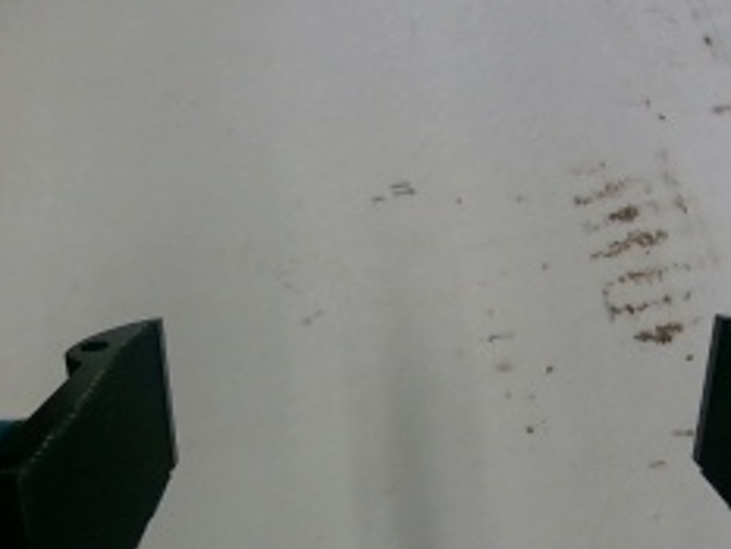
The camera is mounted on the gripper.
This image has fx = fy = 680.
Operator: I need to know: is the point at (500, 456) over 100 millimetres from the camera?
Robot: yes
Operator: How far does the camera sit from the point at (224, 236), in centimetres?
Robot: 25.1 centimetres
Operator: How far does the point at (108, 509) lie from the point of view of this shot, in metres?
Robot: 0.078 metres
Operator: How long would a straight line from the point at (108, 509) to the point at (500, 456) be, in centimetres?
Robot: 16.1 centimetres
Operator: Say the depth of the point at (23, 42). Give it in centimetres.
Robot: 28.8 centimetres
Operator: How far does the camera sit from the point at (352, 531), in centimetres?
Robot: 21.1 centimetres
